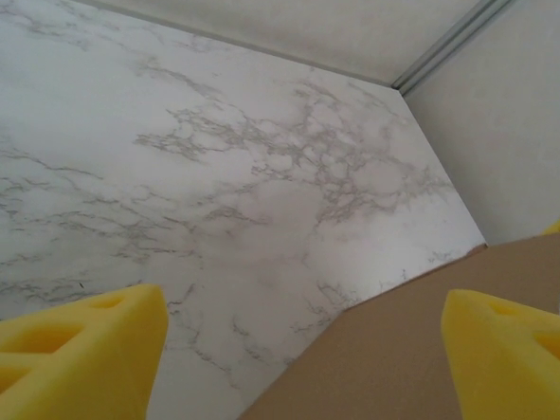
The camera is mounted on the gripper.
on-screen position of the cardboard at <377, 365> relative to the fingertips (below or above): below
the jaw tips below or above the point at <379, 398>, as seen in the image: above
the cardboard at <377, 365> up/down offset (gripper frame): 111 mm down
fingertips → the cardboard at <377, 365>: 133 mm
